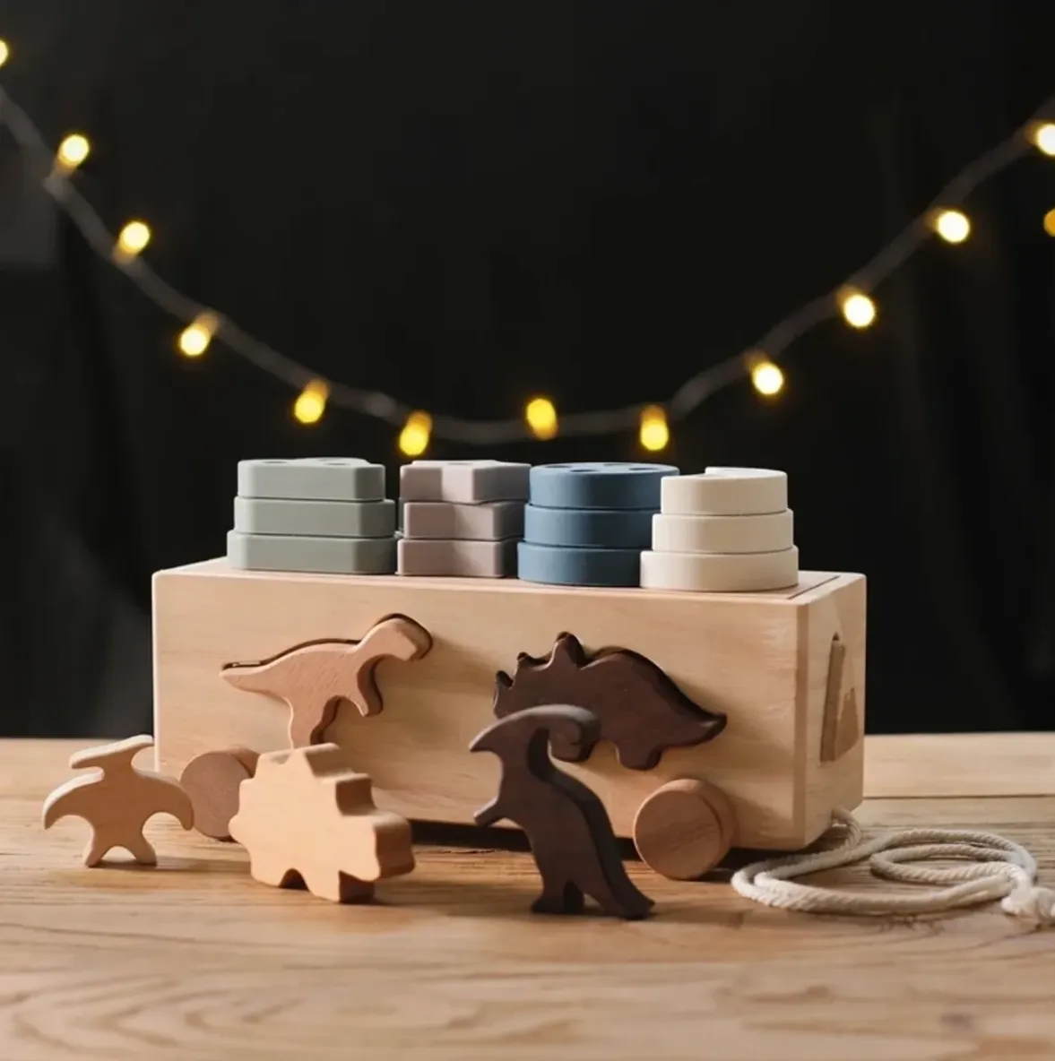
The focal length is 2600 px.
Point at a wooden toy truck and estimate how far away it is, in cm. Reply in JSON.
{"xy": [483, 639], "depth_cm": 108.0}
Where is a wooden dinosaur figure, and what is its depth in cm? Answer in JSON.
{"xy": [610, 699], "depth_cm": 105.5}
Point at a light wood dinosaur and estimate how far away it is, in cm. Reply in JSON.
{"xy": [330, 675], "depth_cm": 109.1}
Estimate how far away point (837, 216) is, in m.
1.35
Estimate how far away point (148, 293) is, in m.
1.38
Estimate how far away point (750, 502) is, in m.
1.07
